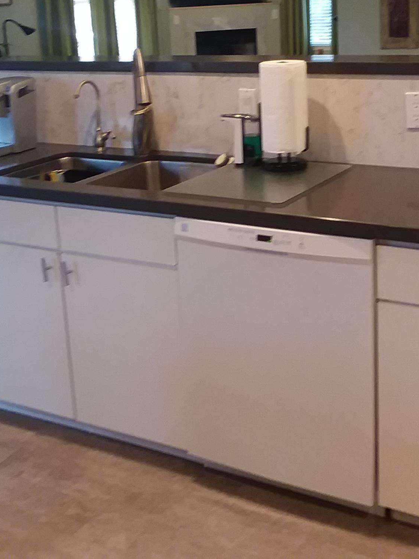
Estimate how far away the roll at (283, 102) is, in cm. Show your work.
Edges: (282, 59), (285, 154)
Actual size ≈ 31.3 cm
Apparent size = √((285 - 282)² + (154 - 59)²) = 95 px
Focal length ≈ 800 px
Depth = focal length · actual size / apparent size = 800 · 31.3 / 95 = 263.6 cm
